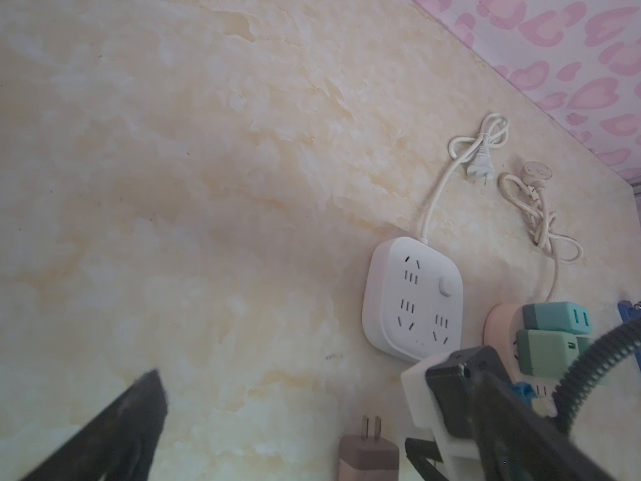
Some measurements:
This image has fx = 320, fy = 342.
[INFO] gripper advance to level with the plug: 6.6 cm.
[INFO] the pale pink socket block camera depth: 34.4 cm.
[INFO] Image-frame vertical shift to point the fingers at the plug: Down.
